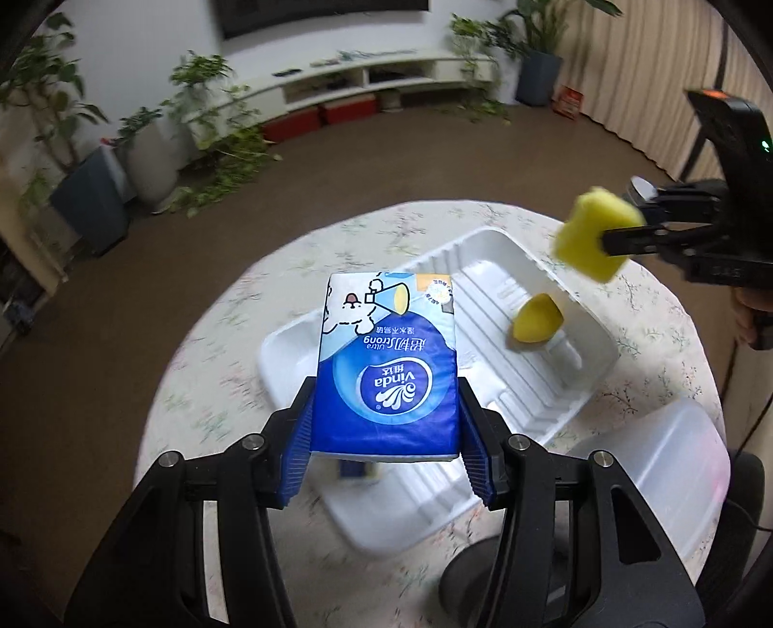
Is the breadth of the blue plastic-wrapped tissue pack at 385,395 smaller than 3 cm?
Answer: no
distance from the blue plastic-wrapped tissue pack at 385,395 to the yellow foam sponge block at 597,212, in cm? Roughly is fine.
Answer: 18 cm
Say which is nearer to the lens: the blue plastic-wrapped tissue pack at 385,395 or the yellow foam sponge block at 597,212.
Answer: the blue plastic-wrapped tissue pack
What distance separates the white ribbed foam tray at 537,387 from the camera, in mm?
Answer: 230 mm
